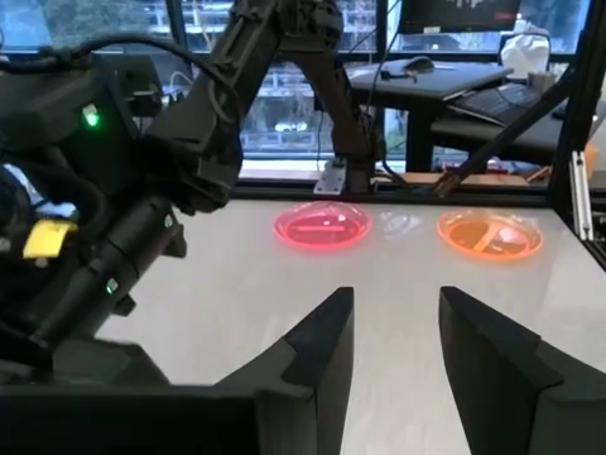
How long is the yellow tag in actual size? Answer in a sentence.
Based on the photo, the length of the yellow tag is estimated at 0.8 inches.
